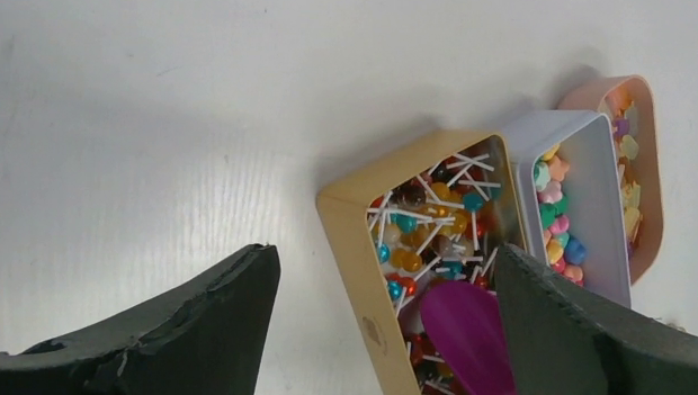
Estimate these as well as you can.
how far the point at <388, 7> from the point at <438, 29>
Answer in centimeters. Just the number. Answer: 4.3
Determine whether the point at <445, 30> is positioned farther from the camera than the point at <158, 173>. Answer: Yes.
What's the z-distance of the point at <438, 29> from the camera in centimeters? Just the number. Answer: 32.5
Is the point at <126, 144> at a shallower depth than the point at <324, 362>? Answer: Yes.
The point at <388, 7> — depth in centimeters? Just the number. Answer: 30.1
